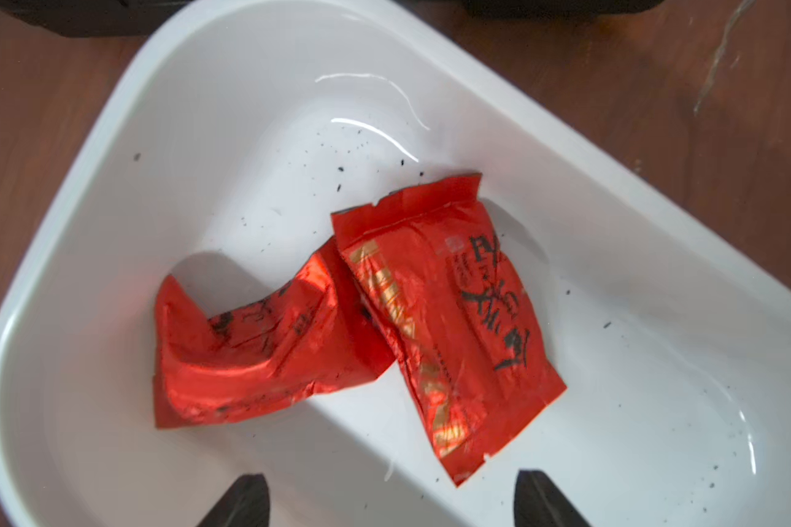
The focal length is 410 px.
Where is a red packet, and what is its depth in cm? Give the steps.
Location: (419, 245)
Opposite edges: (401, 190), (503, 445)
Size in pixels = √((503 - 401)² + (445 - 190)²) = 275 px
Actual size ≈ 8.8 cm
Depth = focal length × actual size / size in pixels = 410 × 8.8 / 275 = 13.1 cm
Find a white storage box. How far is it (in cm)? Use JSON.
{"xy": [787, 491], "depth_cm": 15.4}
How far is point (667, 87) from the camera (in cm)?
14.9
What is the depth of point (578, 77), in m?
0.15
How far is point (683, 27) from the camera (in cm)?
14.7
